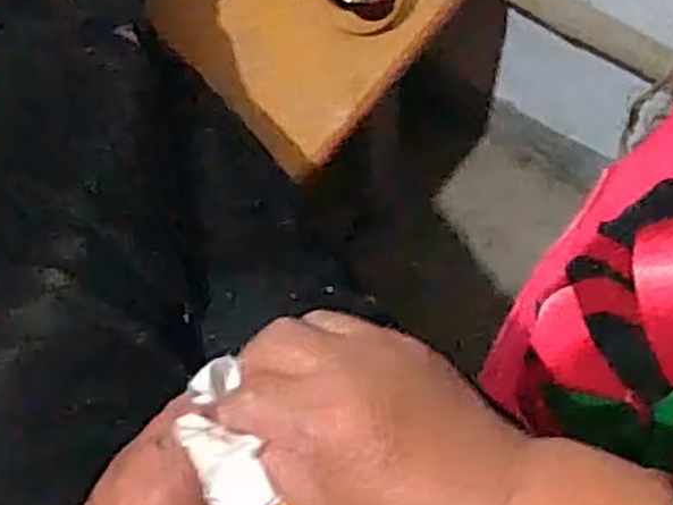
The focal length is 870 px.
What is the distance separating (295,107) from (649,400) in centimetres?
36.5

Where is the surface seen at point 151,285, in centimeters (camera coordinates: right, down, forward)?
(-10.6, 1.9, 51.5)

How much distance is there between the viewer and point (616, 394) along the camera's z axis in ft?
1.59

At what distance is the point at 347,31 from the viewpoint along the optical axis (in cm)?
73.1

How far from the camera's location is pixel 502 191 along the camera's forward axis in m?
1.13

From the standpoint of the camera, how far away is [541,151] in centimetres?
108.9

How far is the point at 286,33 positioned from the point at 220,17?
0.06 m

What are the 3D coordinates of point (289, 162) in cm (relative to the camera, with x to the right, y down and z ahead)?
(-3.4, -7.0, 68.6)

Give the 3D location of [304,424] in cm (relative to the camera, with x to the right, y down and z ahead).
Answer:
(-1.1, 6.2, 31.7)

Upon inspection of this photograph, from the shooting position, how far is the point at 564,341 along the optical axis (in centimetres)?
50.5

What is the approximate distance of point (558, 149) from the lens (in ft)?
3.50

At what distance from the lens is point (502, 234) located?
3.651 ft

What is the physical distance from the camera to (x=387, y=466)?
314 mm

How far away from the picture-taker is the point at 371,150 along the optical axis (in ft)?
2.79
